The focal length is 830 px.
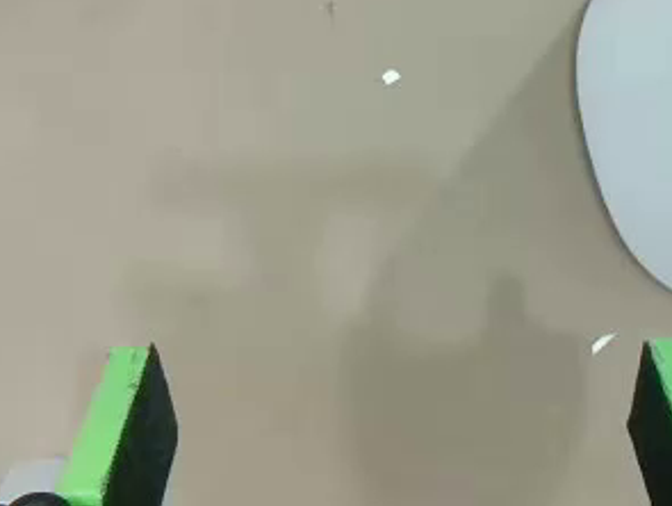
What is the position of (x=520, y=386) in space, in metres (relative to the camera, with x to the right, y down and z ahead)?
(0.057, 0.043, 0.256)

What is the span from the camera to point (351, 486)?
25.2cm

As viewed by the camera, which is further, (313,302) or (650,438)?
(313,302)

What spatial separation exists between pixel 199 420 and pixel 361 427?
49 millimetres

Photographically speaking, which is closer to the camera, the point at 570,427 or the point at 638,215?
the point at 638,215

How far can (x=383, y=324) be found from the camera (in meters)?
0.252

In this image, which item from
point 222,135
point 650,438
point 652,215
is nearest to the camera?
point 650,438

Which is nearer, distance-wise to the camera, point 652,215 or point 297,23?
point 652,215

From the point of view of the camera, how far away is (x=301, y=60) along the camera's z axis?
24.9cm

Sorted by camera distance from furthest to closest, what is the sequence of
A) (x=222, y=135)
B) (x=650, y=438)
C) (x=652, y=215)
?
1. (x=222, y=135)
2. (x=652, y=215)
3. (x=650, y=438)

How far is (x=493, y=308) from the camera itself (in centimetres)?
25.5

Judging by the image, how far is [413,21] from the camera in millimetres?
252

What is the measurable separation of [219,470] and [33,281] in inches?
3.16

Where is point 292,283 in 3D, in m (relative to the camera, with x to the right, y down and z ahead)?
(-0.013, 0.009, 0.250)

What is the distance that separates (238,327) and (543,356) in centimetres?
9.5

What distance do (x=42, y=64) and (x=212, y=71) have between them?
0.055m

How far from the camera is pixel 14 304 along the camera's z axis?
9.61 inches

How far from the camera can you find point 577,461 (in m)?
0.258

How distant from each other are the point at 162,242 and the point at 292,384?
57 millimetres

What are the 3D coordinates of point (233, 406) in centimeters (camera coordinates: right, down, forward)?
(-3.2, 4.7, 25.0)

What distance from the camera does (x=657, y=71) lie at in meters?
0.201

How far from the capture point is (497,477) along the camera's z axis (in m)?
0.256
